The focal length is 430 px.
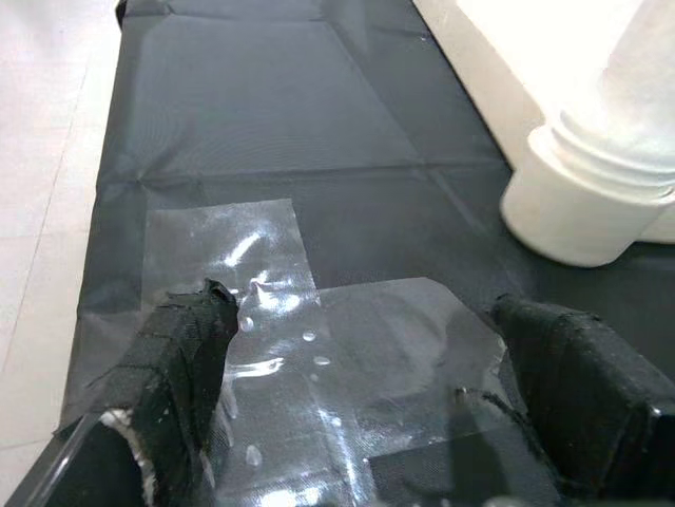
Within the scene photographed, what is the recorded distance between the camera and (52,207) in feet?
3.463

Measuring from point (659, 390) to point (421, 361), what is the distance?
97 mm

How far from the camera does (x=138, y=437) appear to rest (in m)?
0.060

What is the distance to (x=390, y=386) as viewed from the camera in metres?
0.147

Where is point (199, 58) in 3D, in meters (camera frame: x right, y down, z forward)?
(-0.101, -0.140, 0.306)

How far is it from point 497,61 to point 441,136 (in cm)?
6.5

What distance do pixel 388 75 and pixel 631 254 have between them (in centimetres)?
20.7

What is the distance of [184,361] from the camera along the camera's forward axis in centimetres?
7.2

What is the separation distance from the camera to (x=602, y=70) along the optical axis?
0.168 meters

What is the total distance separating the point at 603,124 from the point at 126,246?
0.196 meters

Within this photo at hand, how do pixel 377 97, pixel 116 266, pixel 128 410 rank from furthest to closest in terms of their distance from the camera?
pixel 377 97 → pixel 116 266 → pixel 128 410

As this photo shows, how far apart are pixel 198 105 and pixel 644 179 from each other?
9.26 inches

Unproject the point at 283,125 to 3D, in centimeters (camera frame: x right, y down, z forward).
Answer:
(-3.5, -7.7, 25.9)

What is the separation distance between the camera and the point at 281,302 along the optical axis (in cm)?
16.7

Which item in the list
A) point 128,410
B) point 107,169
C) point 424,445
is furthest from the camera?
point 107,169

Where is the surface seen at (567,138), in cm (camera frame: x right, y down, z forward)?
(9.4, -4.8, 17.8)

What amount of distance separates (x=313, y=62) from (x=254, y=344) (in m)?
0.249

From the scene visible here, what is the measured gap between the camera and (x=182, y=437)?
0.235 ft

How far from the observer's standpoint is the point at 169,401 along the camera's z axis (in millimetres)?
67

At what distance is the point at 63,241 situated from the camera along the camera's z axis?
98.7cm

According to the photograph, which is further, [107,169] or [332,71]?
[332,71]

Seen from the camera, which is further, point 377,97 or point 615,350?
point 377,97

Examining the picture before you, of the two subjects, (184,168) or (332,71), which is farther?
(332,71)
